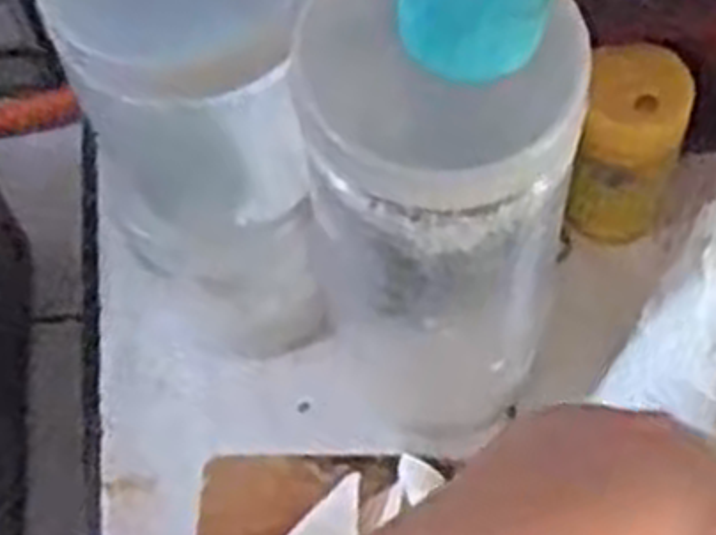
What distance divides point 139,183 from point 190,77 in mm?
97

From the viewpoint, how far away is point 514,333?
54.9cm

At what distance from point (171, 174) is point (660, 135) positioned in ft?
0.645

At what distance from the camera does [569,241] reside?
0.636 metres

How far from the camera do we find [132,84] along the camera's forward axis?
460mm

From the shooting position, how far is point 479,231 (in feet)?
1.455

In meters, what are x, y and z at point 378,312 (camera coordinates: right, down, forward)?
(0.009, 0.019, 0.580)

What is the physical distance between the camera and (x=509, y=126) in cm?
45.2

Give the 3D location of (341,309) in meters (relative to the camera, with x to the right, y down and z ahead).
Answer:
(-0.007, 0.018, 0.586)

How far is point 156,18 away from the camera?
0.456 meters

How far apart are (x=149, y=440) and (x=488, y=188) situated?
9.34 inches

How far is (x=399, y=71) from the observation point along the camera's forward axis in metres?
0.451

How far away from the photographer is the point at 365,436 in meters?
0.597

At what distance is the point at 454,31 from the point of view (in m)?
0.417

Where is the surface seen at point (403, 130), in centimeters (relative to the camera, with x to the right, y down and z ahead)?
(1.5, -4.3, 44.9)
